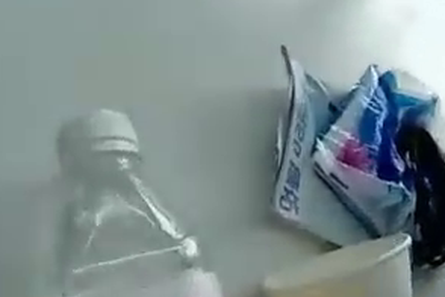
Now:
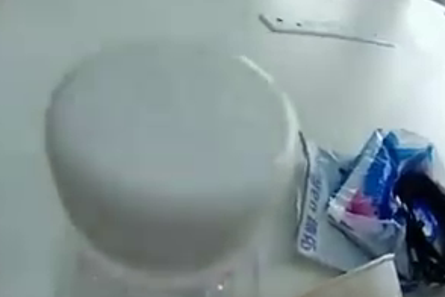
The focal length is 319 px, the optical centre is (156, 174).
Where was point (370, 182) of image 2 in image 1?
[365, 127]
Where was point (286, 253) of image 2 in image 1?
[261, 212]
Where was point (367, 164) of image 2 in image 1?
[362, 104]
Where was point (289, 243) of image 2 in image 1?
[265, 197]
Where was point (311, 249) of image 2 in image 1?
[292, 209]
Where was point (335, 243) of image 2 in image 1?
[321, 203]
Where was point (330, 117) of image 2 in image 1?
[314, 40]
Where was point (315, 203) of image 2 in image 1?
[299, 145]
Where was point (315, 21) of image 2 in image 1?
out of view
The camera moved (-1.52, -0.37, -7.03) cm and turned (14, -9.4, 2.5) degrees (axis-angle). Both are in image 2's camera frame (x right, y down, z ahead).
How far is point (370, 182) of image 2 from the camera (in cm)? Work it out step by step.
In image 1: (365, 127)
Lens distortion: too large to triangulate
Depth by eye ≈ 22.4 cm
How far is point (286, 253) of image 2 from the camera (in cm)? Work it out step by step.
In image 1: (261, 212)
Lens distortion: too large to triangulate
Depth by eye ≈ 20.7 cm
